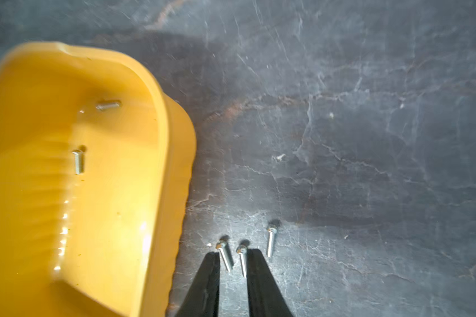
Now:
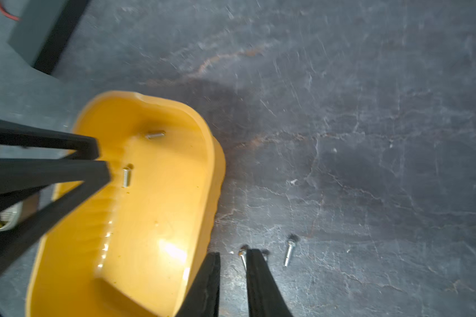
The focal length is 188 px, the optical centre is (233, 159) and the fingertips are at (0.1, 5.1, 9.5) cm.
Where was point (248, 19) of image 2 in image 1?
out of view
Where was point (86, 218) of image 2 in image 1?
[32, 213]
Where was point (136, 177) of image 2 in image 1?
[91, 161]
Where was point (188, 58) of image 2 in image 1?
[143, 3]
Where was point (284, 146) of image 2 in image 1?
[268, 113]
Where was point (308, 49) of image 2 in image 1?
out of view
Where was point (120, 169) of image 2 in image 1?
[68, 152]
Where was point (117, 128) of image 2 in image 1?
[55, 100]
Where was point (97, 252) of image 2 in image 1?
[52, 251]
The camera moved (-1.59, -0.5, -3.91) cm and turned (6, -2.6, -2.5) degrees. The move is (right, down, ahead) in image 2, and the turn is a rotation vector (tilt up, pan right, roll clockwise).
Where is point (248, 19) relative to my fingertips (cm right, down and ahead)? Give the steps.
In image 1: out of view, so can't triangulate
Depth: about 22.5 cm
Right of the camera: about 1.8 cm
Down from the camera: about -15.7 cm
Offset = (right, down, depth) - fingertips = (1.8, -15.7, 22.5) - (0.1, 5.1, 9.5) = (1.7, -20.8, 13.0) cm
Between the fingers? no
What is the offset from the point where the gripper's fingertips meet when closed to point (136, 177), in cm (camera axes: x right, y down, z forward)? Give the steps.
In image 1: (91, 161)
Lens distortion: small
Without the rotation = (91, 161) rotated by (-6, 2.6, 2.5) degrees = (103, 175)
Parallax in x = 103 - 136 = -33 px
Pixels from centre = 103 - 233 = -130 px
Depth = (focal length * move right - pixels from centre * move ahead) / parallax = (188 * (-1.59) - (-130) * (-3.91)) / (-33) = (-298.92 - 508.3) / (-33) = -807.22 / (-33) = 24.5 cm
Right of the camera: about -12.6 cm
Down from the camera: about 2.2 cm
Offset = (right, down, depth) - fingertips = (-12.6, 2.2, 24.5) - (0.1, 5.1, 9.5) = (-12.7, -2.9, 15.0) cm
Between the fingers? no
